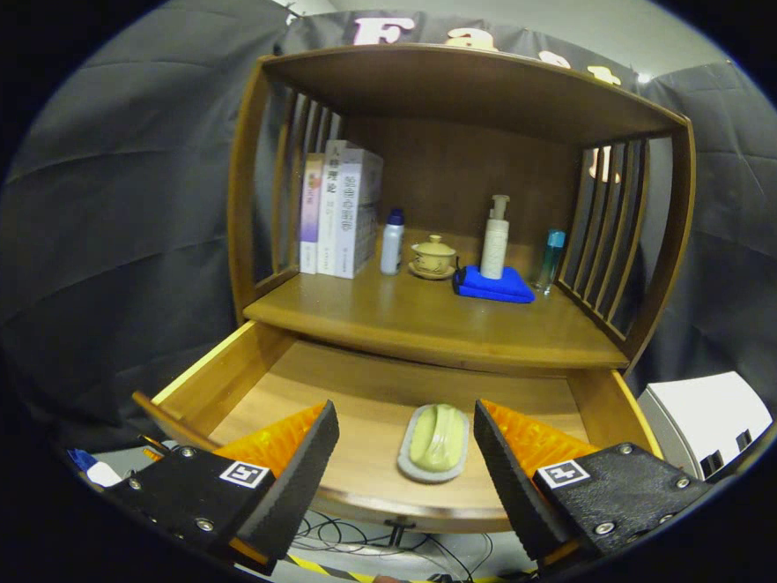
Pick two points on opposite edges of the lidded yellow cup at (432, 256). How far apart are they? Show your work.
Real size ≈ 8.0 cm
Edges: (411, 254), (455, 260)
Size in the image = √((455 − 411)² + (260 − 254)²) = 44 px
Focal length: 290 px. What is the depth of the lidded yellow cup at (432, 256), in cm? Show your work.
Distance from the camera = focal length × real size ÷ size in the image = 290 × 8.0 ÷ 44 = 52.7 cm
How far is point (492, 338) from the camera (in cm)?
34.4
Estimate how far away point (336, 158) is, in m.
0.42
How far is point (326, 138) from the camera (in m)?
0.45
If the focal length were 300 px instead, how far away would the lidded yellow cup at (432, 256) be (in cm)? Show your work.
Distance from the camera = focal length × real size ÷ size in the image = 300 × 8.0 ÷ 44 = 54.5 cm
